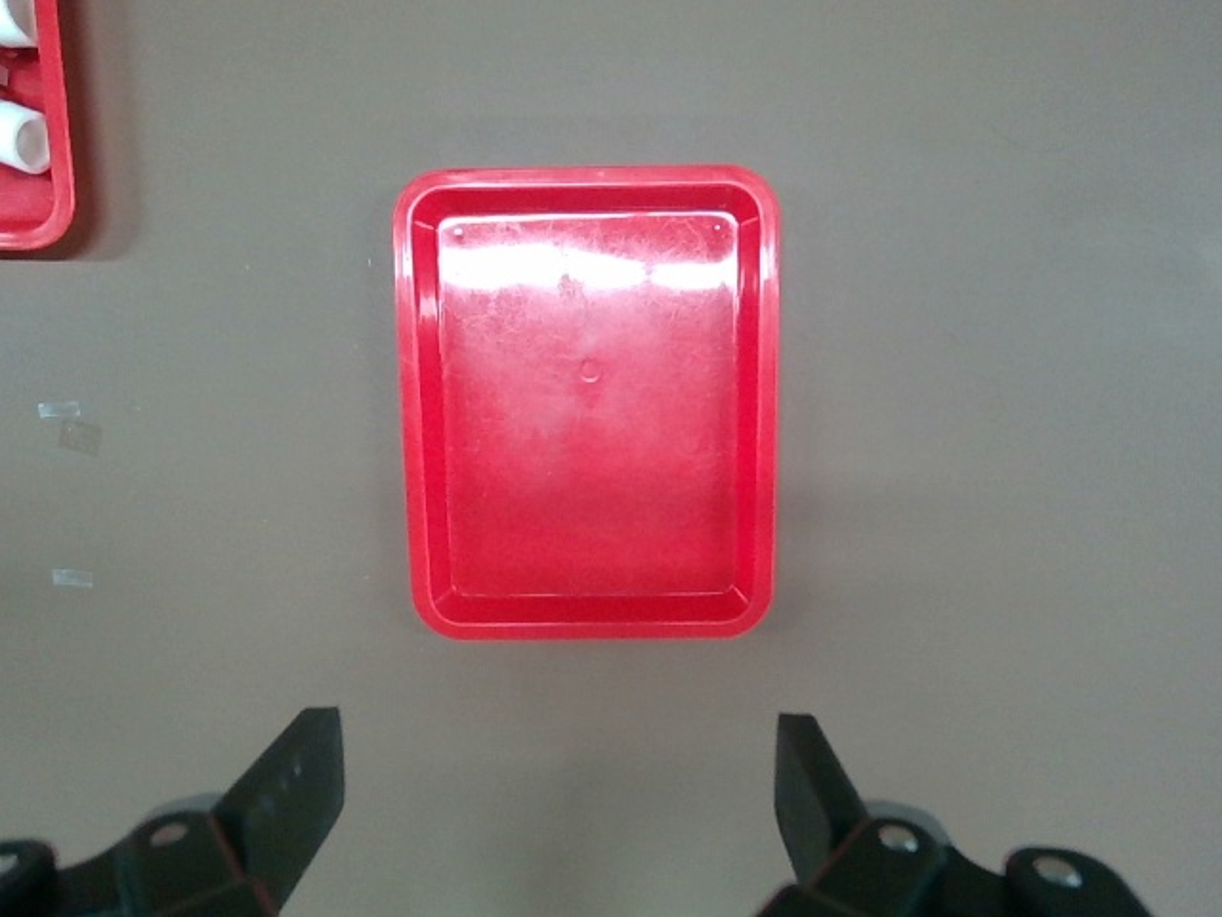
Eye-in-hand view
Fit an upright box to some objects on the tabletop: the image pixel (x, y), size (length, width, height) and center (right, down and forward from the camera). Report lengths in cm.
1. red plastic tray: [589, 356], [32.8, 26.4, 3.2], [-1.5, -3.4, 53.5] cm

